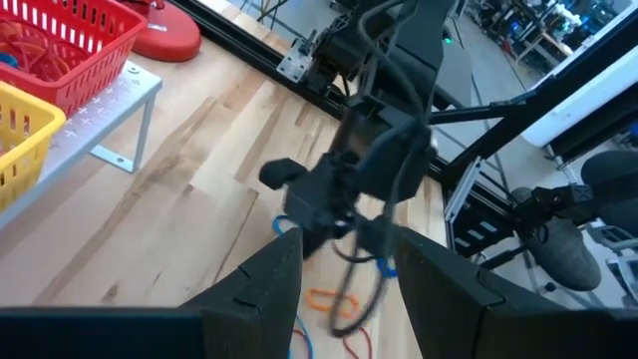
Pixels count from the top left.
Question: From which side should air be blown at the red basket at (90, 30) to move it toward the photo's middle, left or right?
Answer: left

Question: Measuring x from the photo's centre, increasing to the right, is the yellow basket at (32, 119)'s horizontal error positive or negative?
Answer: negative

